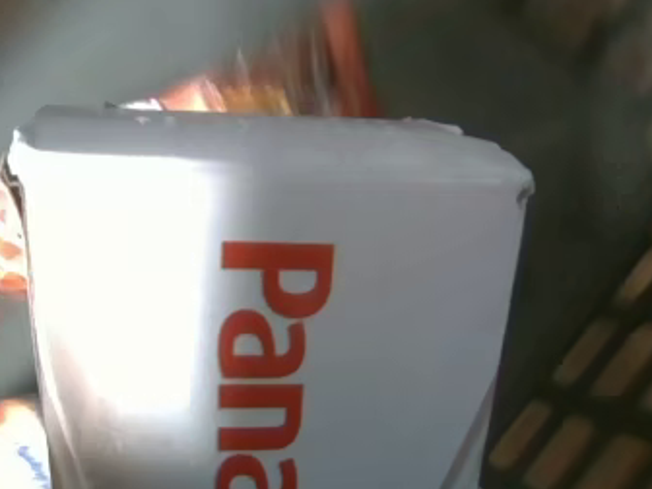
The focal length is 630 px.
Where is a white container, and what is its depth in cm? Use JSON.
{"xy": [272, 255], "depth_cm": 6.1}
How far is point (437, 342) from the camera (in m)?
0.07
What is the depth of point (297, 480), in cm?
6.7
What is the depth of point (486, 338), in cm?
6.8
